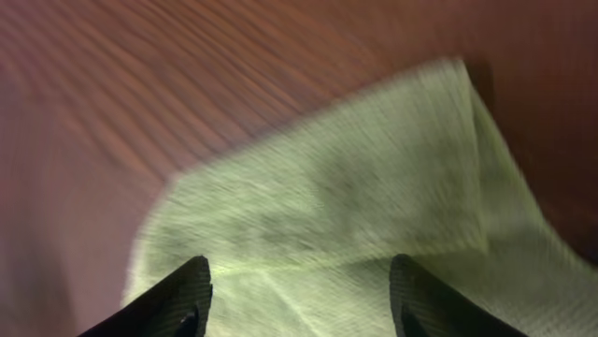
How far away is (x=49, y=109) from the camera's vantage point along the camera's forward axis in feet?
0.686

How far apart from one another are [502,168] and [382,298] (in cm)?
7.4

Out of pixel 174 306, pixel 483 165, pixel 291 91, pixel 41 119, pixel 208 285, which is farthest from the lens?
pixel 41 119

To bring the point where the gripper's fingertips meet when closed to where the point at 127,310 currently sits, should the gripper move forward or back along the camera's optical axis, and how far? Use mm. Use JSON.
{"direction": "back", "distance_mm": 33}

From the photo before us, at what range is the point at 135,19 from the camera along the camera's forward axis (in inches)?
6.88

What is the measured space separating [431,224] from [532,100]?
60 millimetres

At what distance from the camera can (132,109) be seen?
7.20 inches

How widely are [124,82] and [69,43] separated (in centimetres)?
5.4

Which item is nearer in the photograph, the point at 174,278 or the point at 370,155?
the point at 174,278

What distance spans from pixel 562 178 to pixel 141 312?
144 millimetres

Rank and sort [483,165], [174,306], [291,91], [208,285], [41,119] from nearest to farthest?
[174,306] < [208,285] < [483,165] < [291,91] < [41,119]

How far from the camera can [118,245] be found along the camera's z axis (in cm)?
20.0

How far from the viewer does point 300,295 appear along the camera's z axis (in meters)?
0.143

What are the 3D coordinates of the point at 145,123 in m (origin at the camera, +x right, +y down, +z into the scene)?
(-0.090, -0.026, 0.180)

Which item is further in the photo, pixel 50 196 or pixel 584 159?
pixel 50 196

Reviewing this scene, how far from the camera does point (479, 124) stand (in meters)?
0.120

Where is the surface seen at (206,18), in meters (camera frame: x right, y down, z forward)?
(-0.047, -0.078, 0.158)

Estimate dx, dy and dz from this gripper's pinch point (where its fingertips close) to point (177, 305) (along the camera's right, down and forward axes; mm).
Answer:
(-28, -2, -24)

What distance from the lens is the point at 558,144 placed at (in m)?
0.113

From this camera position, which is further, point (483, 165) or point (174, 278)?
point (483, 165)

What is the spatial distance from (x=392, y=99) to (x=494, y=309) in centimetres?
9.7

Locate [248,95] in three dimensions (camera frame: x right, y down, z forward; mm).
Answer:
(-25, -37, 155)

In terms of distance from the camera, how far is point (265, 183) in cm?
15.1

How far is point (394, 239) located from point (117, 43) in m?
0.191

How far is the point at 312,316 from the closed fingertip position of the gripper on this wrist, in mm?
61

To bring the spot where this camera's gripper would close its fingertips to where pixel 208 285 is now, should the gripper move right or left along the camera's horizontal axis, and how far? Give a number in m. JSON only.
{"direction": "left", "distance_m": 0.027}

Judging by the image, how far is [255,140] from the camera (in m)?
0.156
